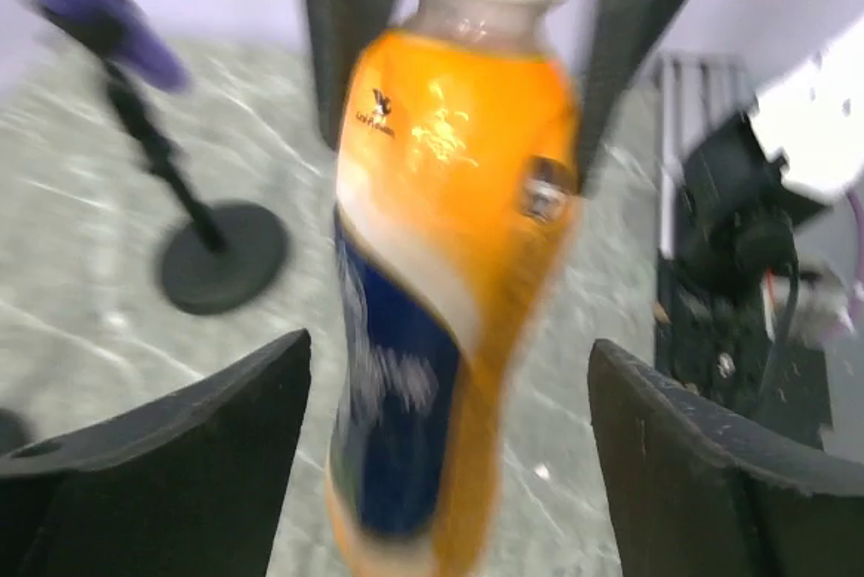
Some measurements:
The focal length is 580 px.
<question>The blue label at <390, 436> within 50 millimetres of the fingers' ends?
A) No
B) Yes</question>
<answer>B</answer>
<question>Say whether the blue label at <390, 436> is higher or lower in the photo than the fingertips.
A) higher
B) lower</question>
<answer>B</answer>
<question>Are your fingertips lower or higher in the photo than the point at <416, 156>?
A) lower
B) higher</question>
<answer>A</answer>
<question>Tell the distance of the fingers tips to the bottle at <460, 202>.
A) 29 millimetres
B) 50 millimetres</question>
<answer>B</answer>
